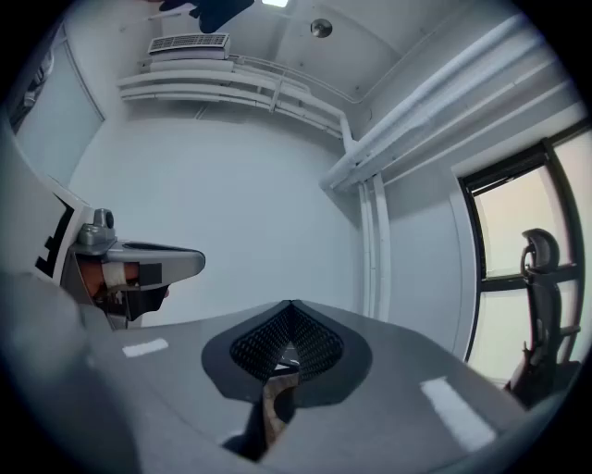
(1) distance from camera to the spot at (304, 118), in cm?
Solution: 128.4cm
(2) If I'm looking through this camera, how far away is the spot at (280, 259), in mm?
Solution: 1171mm
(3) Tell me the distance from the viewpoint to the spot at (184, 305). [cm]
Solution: 81.6cm
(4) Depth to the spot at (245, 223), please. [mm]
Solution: 1120mm
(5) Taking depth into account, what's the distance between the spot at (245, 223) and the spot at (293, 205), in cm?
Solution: 48.6cm
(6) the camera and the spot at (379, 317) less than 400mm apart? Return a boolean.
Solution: False
